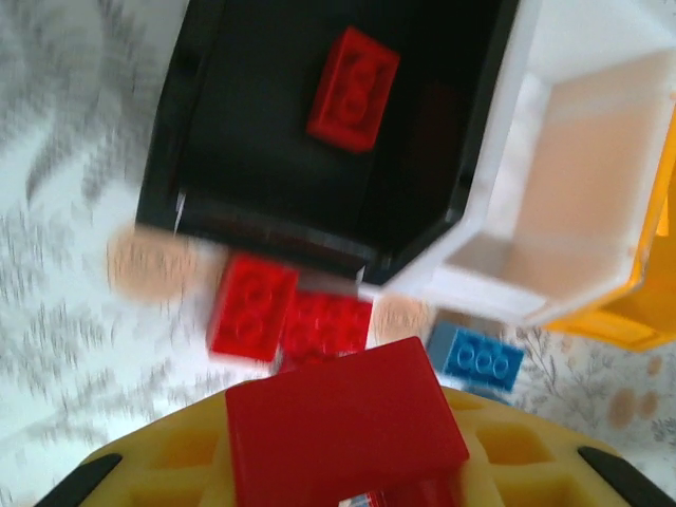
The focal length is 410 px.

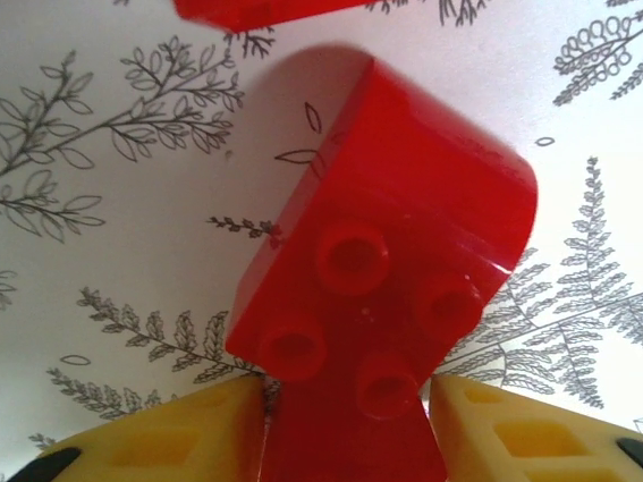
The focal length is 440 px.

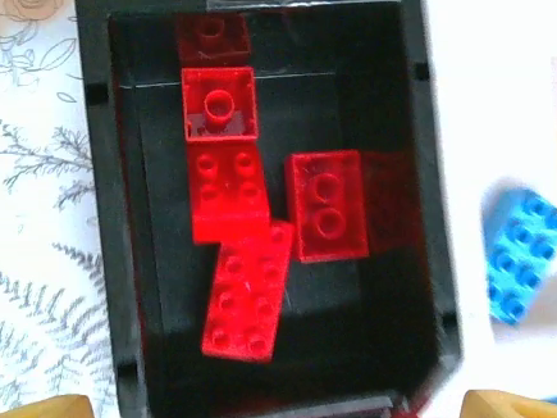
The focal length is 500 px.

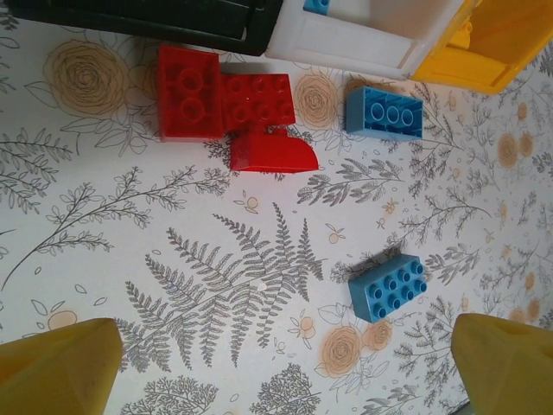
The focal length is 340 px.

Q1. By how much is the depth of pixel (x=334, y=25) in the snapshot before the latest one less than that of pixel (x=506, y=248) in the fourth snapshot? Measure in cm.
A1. 18.2

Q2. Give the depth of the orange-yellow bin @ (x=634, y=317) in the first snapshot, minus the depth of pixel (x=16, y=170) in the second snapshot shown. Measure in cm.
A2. 23.3

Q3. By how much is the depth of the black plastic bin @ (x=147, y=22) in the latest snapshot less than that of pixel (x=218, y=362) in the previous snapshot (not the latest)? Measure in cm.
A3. 7.4

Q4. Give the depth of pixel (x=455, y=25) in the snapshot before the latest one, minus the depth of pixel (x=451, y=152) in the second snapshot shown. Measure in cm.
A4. 12.5

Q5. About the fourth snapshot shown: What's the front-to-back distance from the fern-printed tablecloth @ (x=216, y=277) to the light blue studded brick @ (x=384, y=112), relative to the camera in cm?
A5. 3.9

